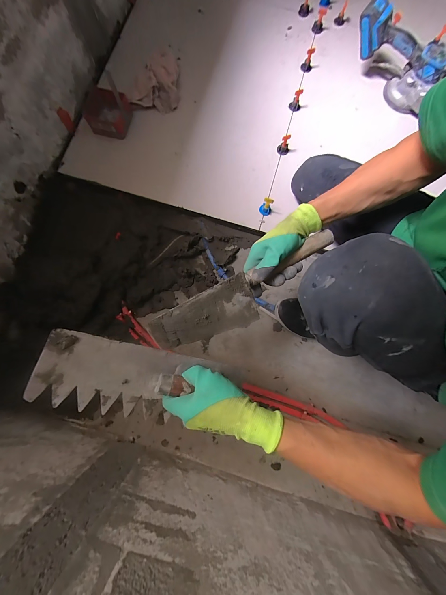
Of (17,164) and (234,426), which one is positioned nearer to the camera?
(234,426)

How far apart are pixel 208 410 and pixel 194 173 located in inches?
24.28

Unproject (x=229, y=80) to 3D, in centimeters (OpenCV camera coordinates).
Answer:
(2.0, -64.6, 69.0)

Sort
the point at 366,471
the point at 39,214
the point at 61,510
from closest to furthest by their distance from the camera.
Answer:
the point at 366,471 → the point at 61,510 → the point at 39,214

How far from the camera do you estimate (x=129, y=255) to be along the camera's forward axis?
65.3 centimetres

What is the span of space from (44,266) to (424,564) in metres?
1.067

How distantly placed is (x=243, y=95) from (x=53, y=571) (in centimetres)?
104.7

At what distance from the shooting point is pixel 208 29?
27.79 inches

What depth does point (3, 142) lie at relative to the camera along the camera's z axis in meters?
0.509

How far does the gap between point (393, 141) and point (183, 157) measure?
603 mm

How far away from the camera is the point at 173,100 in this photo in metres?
0.671

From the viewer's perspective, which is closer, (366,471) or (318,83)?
(366,471)

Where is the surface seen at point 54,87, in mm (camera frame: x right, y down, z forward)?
(-421, -524, 578)

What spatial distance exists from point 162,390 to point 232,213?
49.7 centimetres

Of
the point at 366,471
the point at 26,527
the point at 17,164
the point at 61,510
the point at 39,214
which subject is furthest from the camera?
the point at 39,214

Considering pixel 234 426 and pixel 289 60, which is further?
pixel 289 60

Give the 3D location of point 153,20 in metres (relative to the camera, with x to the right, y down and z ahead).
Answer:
(-0.213, -0.851, 0.712)

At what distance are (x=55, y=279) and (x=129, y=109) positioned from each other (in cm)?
52.2

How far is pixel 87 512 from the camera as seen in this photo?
0.357 m

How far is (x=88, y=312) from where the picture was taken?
0.594 meters

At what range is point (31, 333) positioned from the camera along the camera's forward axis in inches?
23.40

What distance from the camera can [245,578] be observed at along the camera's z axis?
0.331 m

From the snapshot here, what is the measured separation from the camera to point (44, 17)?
0.512 metres
